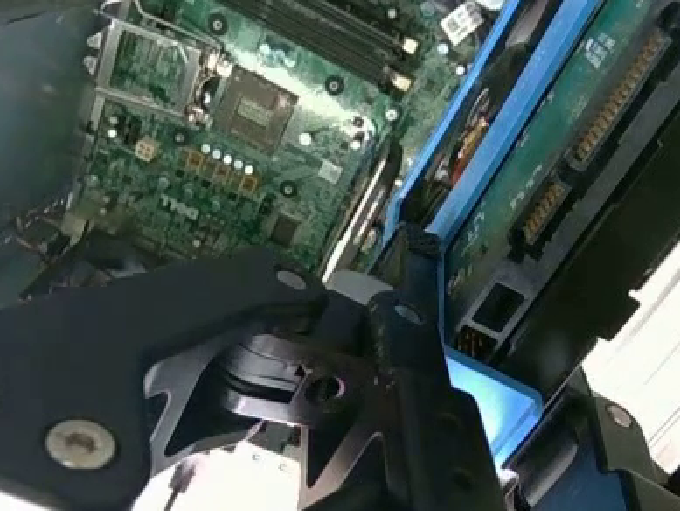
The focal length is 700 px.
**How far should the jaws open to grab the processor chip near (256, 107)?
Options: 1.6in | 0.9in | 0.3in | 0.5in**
1.6in

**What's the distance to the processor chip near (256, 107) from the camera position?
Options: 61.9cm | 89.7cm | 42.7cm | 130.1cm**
42.7cm

